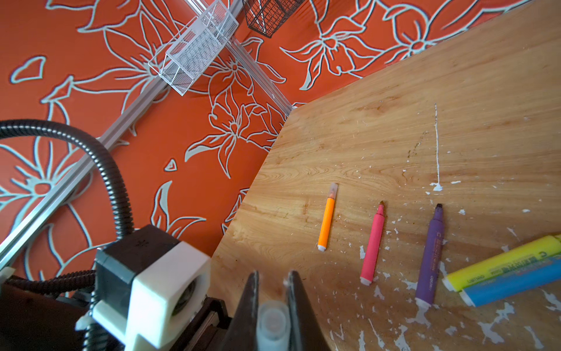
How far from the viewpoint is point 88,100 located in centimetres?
52.6

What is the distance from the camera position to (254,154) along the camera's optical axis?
0.812m

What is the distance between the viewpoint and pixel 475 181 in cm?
25.6

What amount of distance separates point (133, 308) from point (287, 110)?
34.43 inches

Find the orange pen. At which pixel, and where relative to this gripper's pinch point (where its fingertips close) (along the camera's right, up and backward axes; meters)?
(326, 224), offset (0.101, -0.047, -0.279)

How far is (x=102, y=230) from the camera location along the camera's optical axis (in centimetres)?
52.9

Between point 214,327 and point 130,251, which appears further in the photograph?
point 214,327

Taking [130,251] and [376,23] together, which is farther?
[376,23]

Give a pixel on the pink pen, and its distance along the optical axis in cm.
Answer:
(373, 246), 28.9 cm

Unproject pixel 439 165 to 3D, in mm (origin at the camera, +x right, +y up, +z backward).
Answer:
(252, 7, -299)

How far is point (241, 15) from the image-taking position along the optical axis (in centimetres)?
64.5

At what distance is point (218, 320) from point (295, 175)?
1.407 feet

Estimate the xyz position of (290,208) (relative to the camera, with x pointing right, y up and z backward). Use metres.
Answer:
(0.042, -0.092, -0.496)

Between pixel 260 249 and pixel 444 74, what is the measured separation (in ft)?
1.735

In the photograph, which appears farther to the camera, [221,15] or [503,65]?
[221,15]

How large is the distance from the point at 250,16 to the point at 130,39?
373 mm

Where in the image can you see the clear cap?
(272, 325)

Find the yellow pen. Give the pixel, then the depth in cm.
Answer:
(500, 261), 19.4 cm

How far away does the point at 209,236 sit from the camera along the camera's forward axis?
0.690 m

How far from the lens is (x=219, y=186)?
0.720 metres

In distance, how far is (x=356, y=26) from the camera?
534 millimetres
